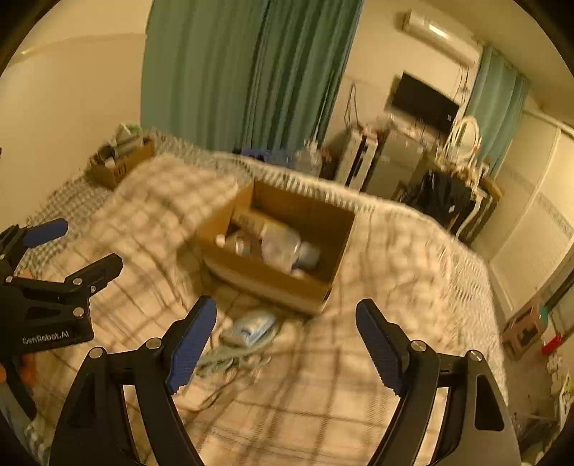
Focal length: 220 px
1. Is the cardboard box at (321, 224) more than 0.1 metres wide, edge to edge?
yes
2. The cardboard box at (321, 224) vs the plaid blanket at (319, 405), which is nearer the lens?
the plaid blanket
